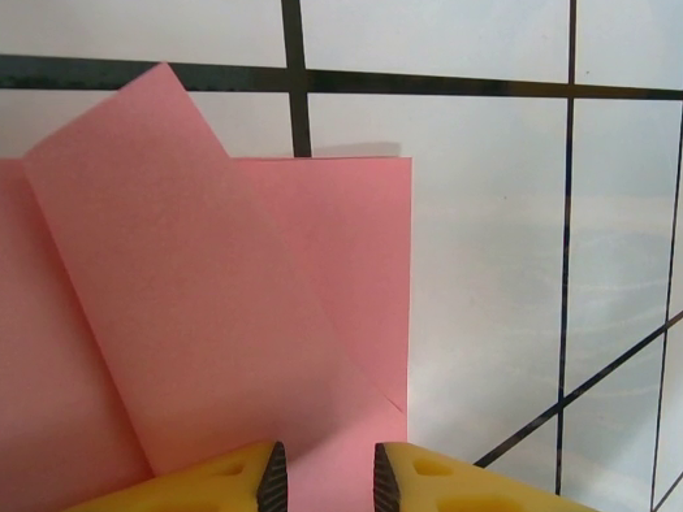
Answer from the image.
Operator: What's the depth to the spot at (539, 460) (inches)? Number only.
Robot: 6.6
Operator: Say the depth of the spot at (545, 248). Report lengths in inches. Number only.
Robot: 6.1
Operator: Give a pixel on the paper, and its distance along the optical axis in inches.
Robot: (169, 328), 3.0 inches
